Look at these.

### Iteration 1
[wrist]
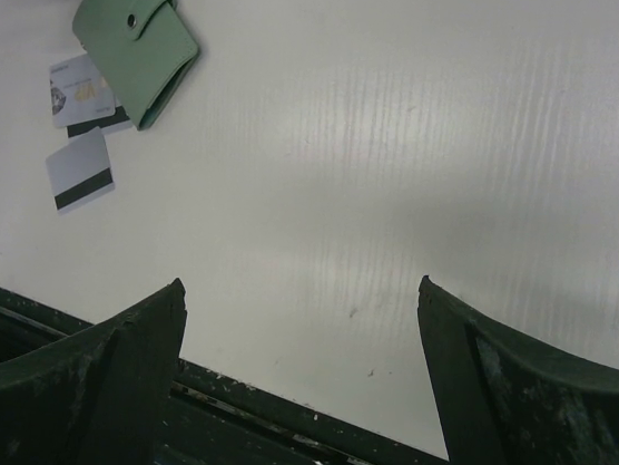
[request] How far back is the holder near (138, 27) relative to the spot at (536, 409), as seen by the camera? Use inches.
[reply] 9.5
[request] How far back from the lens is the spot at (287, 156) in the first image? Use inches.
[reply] 10.5

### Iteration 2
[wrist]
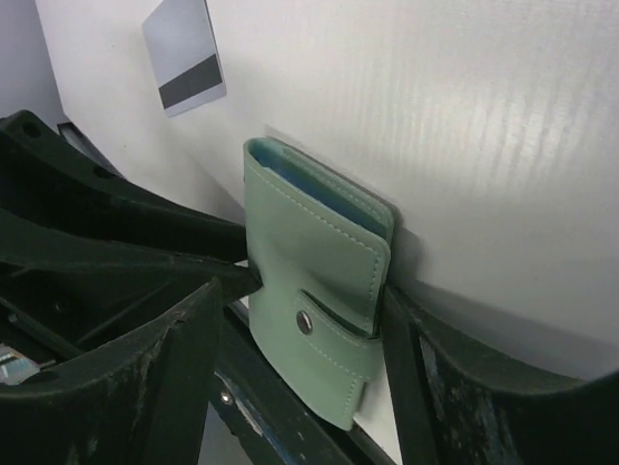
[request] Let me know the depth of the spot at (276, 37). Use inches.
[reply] 6.2
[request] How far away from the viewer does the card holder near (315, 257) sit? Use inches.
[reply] 6.0
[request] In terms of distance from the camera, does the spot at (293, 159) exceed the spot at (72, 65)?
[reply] No
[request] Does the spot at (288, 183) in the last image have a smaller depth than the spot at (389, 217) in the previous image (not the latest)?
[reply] Yes
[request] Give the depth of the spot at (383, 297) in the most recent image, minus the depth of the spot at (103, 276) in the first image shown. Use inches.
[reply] -9.2
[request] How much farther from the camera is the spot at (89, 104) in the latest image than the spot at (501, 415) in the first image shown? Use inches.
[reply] 13.3
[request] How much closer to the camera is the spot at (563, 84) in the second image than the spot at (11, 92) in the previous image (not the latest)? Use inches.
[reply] 13.0
